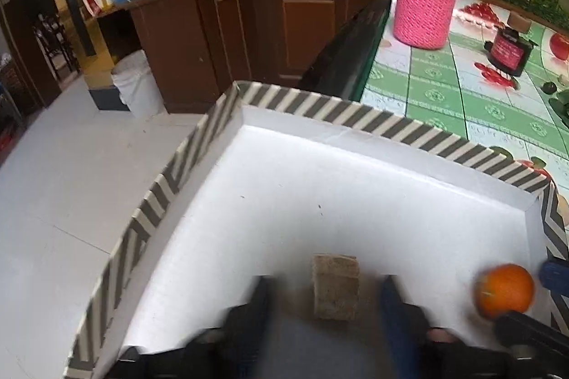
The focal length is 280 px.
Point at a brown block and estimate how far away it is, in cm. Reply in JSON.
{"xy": [336, 292], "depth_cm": 10.7}
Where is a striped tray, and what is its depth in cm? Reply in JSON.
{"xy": [384, 125], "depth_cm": 16.2}
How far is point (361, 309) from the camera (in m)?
0.128
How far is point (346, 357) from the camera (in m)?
0.115
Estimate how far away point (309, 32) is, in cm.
105.8
